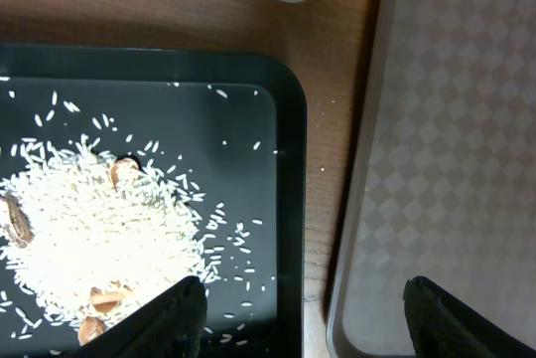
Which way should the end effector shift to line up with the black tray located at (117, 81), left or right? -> left
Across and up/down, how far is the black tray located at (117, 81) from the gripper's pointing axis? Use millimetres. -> 98 millimetres left and 44 millimetres up
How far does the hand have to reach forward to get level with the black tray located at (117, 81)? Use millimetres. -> about 104 millimetres
